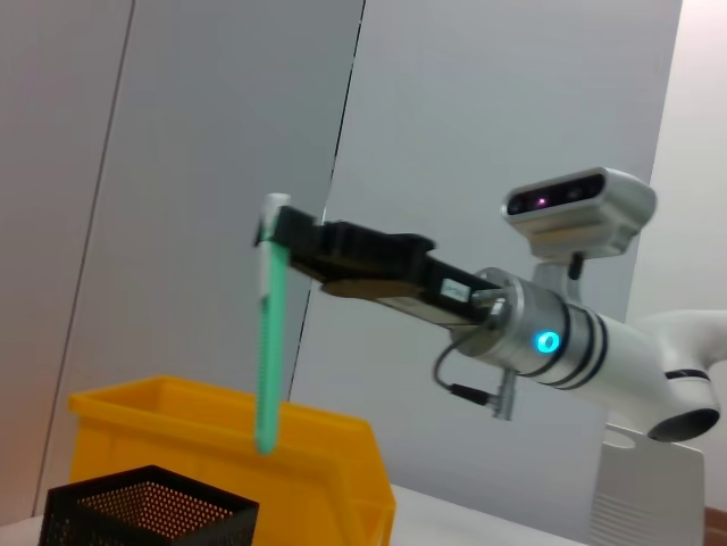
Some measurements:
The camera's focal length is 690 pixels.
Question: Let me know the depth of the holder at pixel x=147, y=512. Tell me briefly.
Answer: Looks like 379 millimetres.

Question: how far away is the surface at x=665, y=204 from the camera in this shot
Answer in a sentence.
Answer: The depth is 2452 millimetres.

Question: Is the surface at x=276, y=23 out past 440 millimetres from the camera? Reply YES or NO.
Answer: YES

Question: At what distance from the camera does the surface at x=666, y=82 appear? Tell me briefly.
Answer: Estimated at 872 millimetres.

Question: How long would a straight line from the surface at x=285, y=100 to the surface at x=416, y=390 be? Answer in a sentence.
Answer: I get 404 millimetres.

